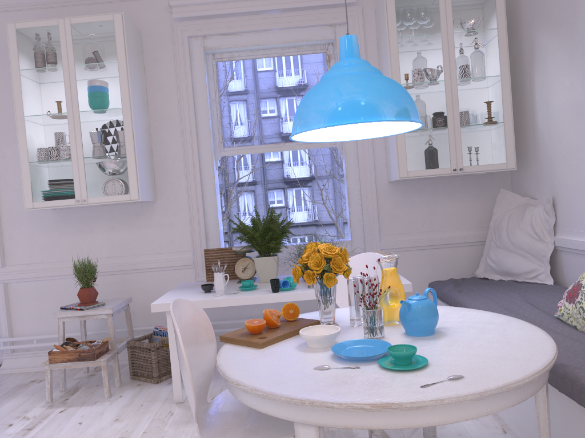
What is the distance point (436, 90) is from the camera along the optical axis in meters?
3.48

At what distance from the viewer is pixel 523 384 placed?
4.32 ft

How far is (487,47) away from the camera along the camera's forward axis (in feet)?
11.4

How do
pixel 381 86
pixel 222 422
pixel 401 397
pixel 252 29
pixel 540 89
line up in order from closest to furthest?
pixel 401 397, pixel 222 422, pixel 381 86, pixel 540 89, pixel 252 29

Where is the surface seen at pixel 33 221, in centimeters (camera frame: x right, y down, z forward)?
(-201, 2, 394)

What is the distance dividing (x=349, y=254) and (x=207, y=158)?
1336 millimetres

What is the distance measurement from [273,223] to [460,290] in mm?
1268

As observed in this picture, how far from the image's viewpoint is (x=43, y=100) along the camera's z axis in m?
3.51

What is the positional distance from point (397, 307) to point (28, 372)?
3215 millimetres

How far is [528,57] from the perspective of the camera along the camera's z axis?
3.45m

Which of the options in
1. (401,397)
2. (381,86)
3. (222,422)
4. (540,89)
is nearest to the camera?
(401,397)

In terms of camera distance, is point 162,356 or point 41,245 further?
point 41,245

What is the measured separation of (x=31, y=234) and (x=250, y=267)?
5.98 ft

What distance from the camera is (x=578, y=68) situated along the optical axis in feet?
9.43

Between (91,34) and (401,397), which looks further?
(91,34)

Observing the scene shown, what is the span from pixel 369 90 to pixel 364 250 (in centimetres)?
218

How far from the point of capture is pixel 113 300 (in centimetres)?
366

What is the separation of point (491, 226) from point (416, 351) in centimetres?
253

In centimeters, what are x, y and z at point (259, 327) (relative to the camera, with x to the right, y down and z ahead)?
(-12, 41, 189)

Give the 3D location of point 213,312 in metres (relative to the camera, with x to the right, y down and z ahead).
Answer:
(-0.62, 0.73, 3.95)

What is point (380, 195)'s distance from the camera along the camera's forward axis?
3.91 metres

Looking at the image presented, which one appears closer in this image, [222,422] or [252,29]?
[222,422]

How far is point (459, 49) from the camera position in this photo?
3.47 metres
